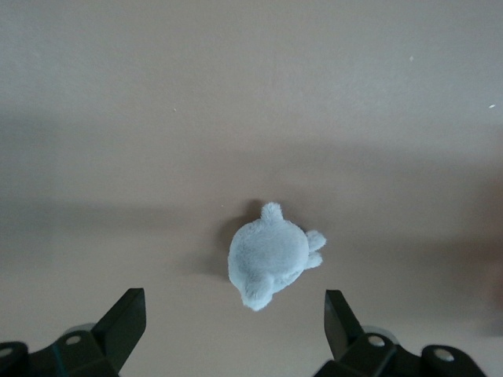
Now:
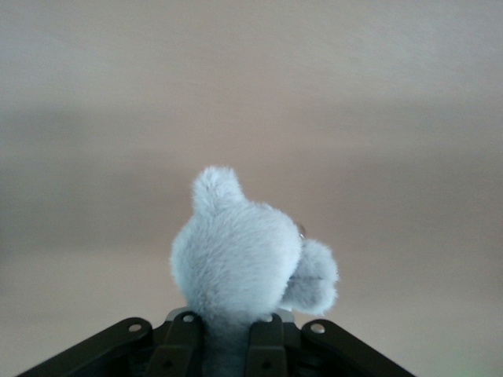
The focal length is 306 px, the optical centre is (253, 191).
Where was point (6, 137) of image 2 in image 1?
out of view
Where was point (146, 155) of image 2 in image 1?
[123, 176]
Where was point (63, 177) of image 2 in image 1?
[31, 191]
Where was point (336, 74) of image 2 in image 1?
[307, 119]
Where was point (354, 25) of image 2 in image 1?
[323, 80]
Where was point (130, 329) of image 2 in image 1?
on the gripper
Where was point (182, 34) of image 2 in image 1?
[172, 68]
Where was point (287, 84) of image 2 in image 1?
[263, 123]
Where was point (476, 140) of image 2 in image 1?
[417, 186]
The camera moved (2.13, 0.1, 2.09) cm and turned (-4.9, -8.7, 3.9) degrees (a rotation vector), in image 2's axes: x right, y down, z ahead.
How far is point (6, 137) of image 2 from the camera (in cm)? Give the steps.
In image 1: out of view, so can't triangulate
Estimated depth: about 29.2 cm
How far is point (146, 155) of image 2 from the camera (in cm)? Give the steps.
In image 1: (123, 176)
Lens distortion: small
With the camera's turn undone = (123, 176) rotated by (4.9, 8.7, -3.9) degrees = (173, 158)
Shift in x = 173 - 146 = 27 px
Pixels from centre = 173 - 253 = -80 px
Depth = (focal length * move right - pixels from centre * move ahead) / shift = (306 * 2.13 - (-80) * 2.09) / 27 = (651.78 - (-167.2)) / 27 = 818.98 / 27 = 30.3 cm
